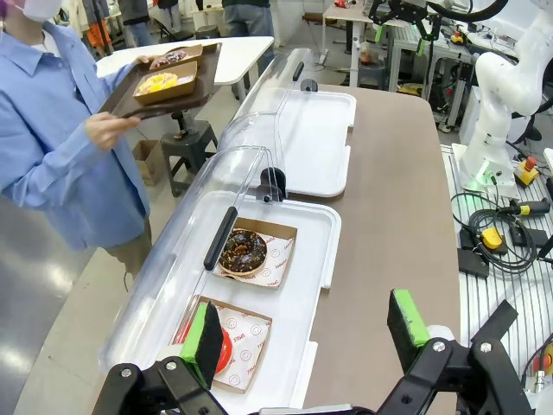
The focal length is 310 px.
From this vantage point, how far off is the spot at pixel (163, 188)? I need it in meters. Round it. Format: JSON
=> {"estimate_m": 2.03}
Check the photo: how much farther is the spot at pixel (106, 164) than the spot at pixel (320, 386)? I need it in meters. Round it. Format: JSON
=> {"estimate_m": 0.18}
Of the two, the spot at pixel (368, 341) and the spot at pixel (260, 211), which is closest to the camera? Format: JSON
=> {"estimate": "spot at pixel (368, 341)"}
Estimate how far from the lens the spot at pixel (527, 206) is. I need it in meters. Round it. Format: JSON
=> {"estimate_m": 0.75}
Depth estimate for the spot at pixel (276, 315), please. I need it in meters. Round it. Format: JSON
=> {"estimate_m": 0.51}
